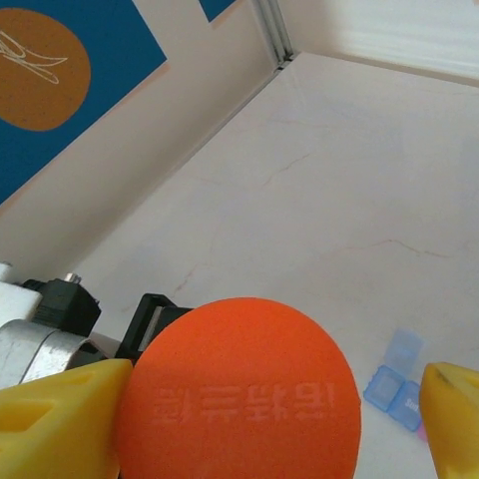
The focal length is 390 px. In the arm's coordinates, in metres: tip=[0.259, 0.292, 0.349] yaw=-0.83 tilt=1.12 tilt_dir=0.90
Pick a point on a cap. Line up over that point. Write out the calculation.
Cap: pixel (237, 395)
Going straight down, the gripper lands at: (278, 379)
Error right in the picture ≈ -0.005 m
Error up in the picture ≈ -0.006 m
Picture right, in the arm's axes = (cos(yaw), sin(yaw)) = (cos(-0.83), sin(-0.83)) = (0.675, -0.738)
Picture up, in the arm's axes = (-sin(yaw), cos(yaw)) = (0.738, 0.675)
Move = error right × picture right + error up × picture up = -0.005 × (0.675, -0.738) + (-0.006) × (0.738, 0.675) = (-0.008, 0.000) m
Goal = tip + move = (0.259, 0.292) + (-0.008, 0.000) = (0.251, 0.292) m
Length of the move = √((-0.008)² + 0.000²) = 0.008 m
Lined up before the move (within 0.02 m)? 0.008 < 0.02, so yes
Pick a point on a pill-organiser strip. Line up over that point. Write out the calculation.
Pill-organiser strip: pixel (392, 384)
Going straight down, the gripper lands at: (278, 379)
Error right in the picture ≈ 0.016 m
Error up in the picture ≈ 0.081 m
Picture right, in the arm's axes = (cos(yaw), sin(yaw)) = (cos(-0.83), sin(-0.83)) = (0.675, -0.738)
Picture up, in the arm's axes = (-sin(yaw), cos(yaw)) = (0.738, 0.675)
Move = error right × picture right + error up × picture up = 0.016 × (0.675, -0.738) + 0.081 × (0.738, 0.675) = (0.071, 0.043) m
Goal = tip + move = (0.259, 0.292) + (0.071, 0.043) = (0.330, 0.335) m
Length of the move = √(0.071² + 0.043²) = 0.083 m
Lined up before the move (within 0.02 m)? 0.083 ≥ 0.02, so no
